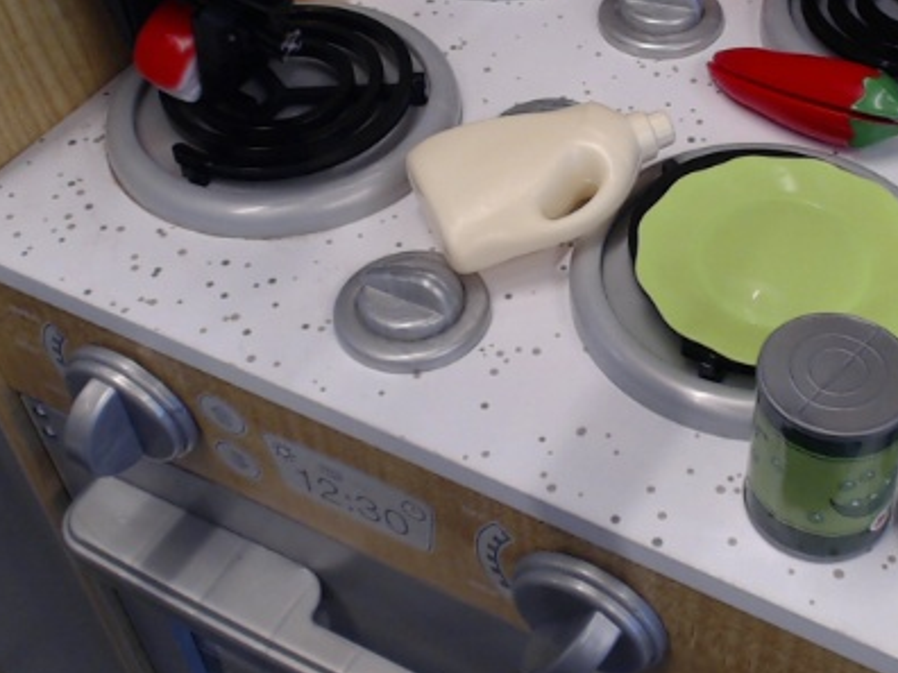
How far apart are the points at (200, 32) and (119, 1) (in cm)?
5.0
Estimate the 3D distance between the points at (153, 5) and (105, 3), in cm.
2.6
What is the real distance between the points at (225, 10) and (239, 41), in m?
0.01
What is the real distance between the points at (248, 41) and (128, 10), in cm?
6.2
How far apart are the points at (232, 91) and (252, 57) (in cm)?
1.9
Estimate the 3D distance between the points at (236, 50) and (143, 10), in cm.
6.2
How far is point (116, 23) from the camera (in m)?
0.51
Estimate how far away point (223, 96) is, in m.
0.51
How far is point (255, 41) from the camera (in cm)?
48.5
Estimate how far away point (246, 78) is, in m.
0.52
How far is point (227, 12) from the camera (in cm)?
47.9
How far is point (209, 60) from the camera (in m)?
0.49
